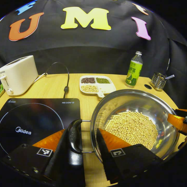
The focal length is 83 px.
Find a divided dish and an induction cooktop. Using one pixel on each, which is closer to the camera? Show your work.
Divided dish: pixel (96, 84), depth ~ 35.2 cm
Induction cooktop: pixel (33, 122), depth ~ 16.1 cm
Compare the depths: 16.1 < 35.2
Answer: induction cooktop
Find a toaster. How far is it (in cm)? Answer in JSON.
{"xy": [17, 75], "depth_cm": 25.5}
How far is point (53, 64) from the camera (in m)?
0.51
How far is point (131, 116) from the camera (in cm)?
21.2
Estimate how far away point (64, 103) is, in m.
0.23
